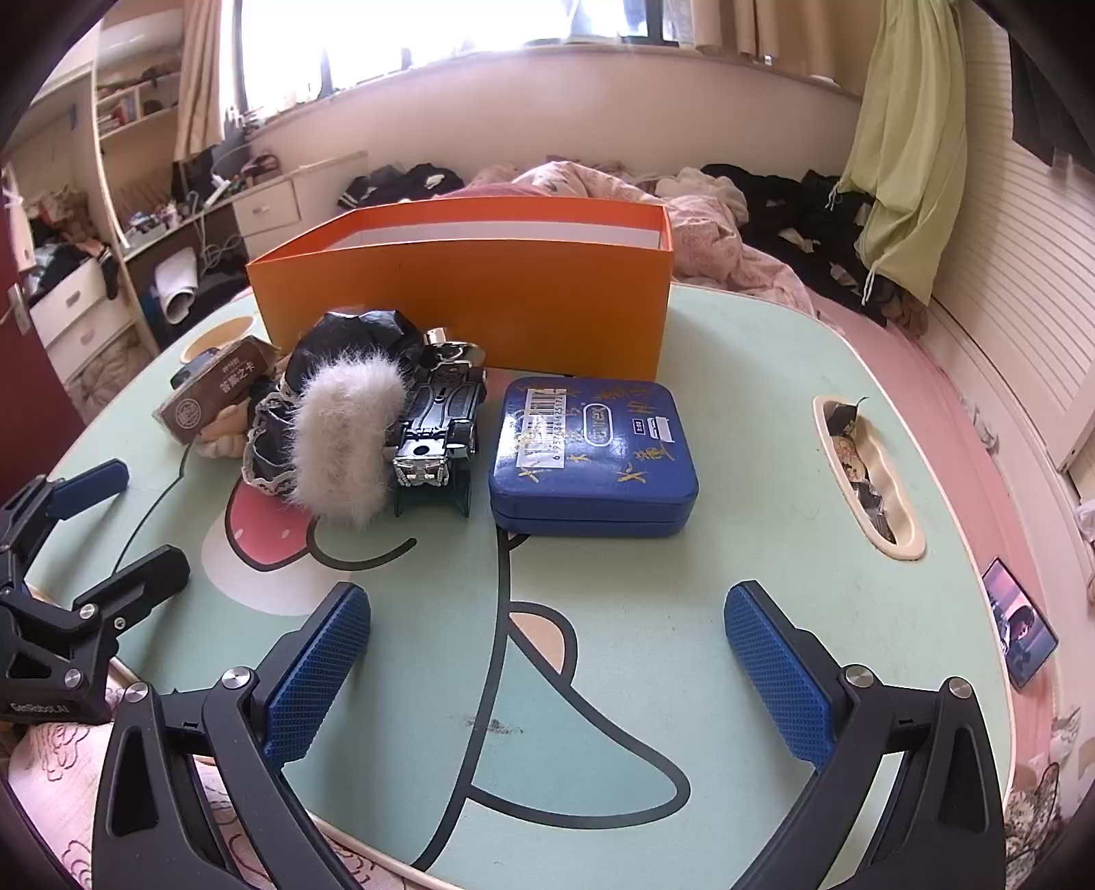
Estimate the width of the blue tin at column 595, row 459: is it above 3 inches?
No.
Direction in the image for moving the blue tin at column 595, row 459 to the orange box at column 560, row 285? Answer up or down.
up
